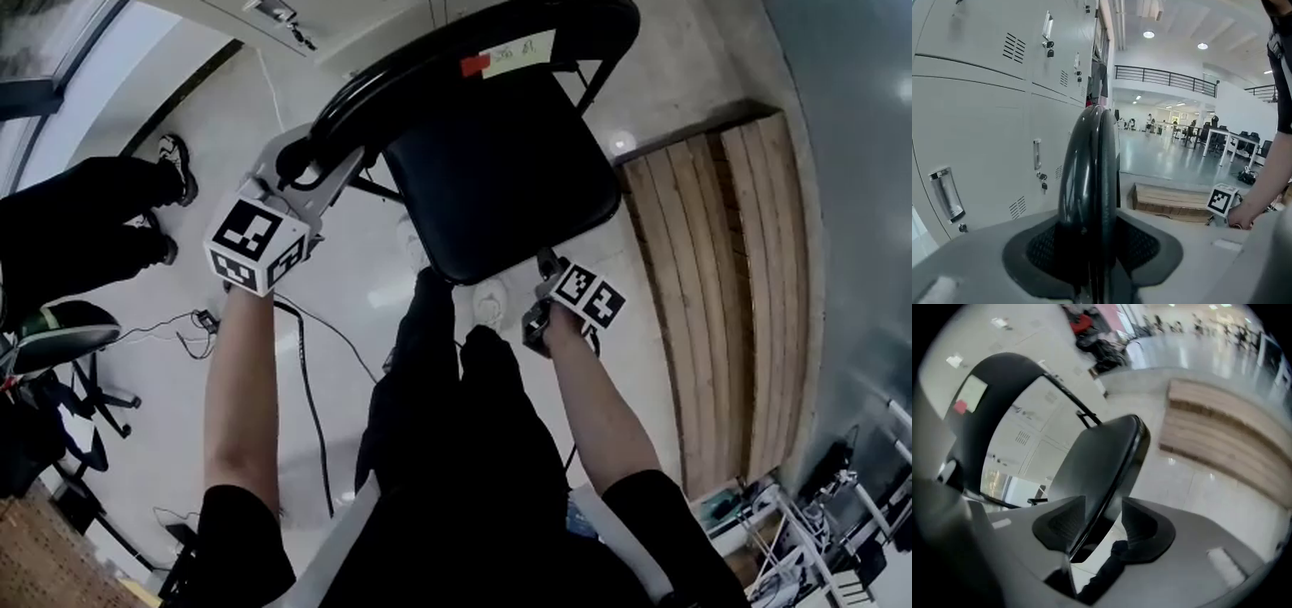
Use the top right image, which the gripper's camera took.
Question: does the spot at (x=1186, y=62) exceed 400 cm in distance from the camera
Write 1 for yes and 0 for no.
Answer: 1

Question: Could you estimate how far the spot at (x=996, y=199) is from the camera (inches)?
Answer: Maybe 8.9 in.

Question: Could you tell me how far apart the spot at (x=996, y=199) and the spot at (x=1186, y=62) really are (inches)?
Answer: Around 360.0 in.

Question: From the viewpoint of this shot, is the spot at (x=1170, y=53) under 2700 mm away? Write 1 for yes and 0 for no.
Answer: 0

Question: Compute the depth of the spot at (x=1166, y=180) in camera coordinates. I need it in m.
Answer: 1.372 m from the camera.

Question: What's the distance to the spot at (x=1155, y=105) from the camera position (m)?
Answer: I'd say 6.770 m.

